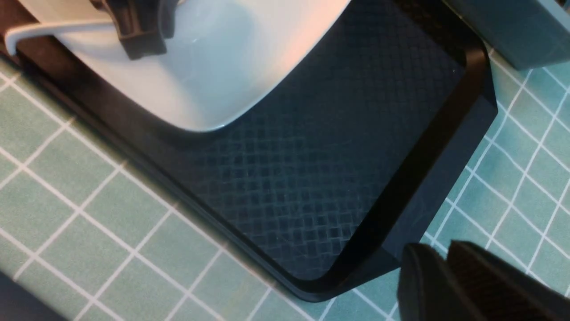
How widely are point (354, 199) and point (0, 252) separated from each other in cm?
25.5

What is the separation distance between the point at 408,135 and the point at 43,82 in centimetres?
29.3

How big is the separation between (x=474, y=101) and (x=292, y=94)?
0.162 metres

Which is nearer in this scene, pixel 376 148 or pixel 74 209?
pixel 74 209

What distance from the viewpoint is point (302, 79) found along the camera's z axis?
346mm

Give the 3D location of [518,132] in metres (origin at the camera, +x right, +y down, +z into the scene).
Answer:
(0.225, -0.036, 0.406)

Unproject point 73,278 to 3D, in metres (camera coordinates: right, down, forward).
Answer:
(-0.147, 0.074, 0.272)

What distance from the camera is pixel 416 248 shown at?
4.33 inches

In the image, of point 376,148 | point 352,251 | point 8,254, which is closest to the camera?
point 8,254

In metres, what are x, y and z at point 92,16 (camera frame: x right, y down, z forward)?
(-0.147, -0.111, 0.298)

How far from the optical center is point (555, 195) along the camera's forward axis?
0.405 meters

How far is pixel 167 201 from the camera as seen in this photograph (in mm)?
299

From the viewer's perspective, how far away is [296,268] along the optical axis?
1.029 ft

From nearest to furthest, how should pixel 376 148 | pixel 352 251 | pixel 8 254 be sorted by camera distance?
pixel 8 254, pixel 352 251, pixel 376 148

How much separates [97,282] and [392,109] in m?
0.274

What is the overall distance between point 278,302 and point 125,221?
0.419 feet

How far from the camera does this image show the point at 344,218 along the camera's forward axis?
0.333 m

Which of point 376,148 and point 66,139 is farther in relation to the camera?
point 376,148

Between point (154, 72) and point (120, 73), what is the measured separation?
0.023 meters

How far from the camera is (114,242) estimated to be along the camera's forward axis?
11.17 inches

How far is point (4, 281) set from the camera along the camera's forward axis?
0.845 feet

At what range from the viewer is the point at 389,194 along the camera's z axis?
34.0 cm

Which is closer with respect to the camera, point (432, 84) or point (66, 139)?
point (66, 139)
